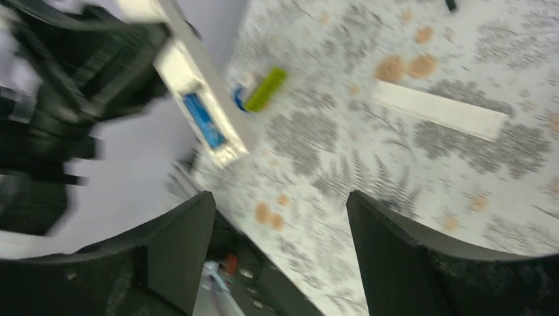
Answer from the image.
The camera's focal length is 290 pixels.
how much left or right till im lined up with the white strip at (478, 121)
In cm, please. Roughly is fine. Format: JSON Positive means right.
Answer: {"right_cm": 20}
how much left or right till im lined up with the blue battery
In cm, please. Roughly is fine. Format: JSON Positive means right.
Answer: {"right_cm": -5}
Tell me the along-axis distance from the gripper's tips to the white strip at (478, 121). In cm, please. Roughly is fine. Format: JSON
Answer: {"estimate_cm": 14}
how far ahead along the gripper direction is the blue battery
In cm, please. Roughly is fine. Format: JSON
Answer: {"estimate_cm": 6}
